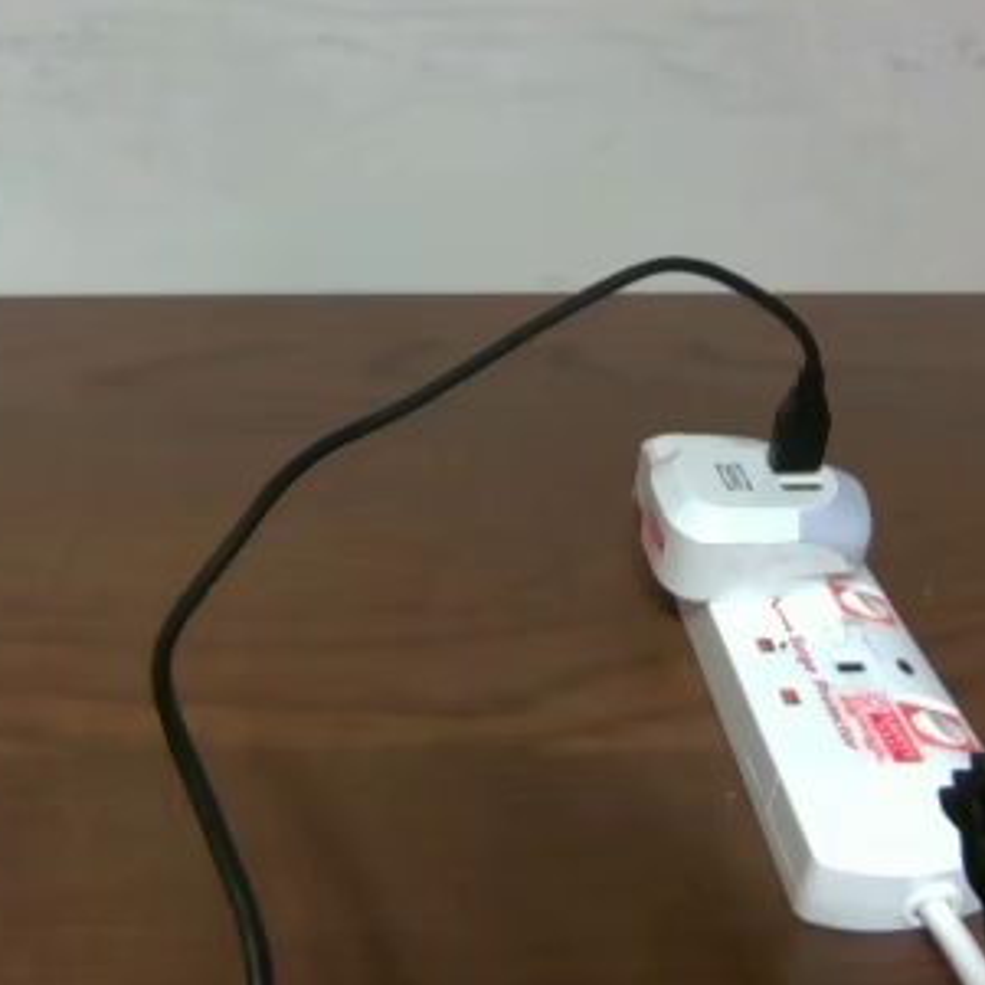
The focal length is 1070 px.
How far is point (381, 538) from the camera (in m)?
0.414
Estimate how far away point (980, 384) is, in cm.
52.9
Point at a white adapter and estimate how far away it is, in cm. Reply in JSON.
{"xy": [744, 502], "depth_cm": 33.8}
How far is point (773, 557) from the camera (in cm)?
33.9
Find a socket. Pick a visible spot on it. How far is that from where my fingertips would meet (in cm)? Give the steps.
Where the fingertips would meet: pixel (409, 836), depth ≈ 9.5 cm
Socket: pixel (836, 721), depth ≈ 29.9 cm
Ahead = object depth - fingertip depth = 29.9 - 9.5 = 20.4 cm
Right of the fingertips ≈ 12.0 cm
Down from the fingertips ≈ 4.3 cm
Distance = sqrt(ahead^2 + right^2 + down^2) = sqrt(20.4^2 + 12.0^2 + 4.3^2) = 24.1 cm
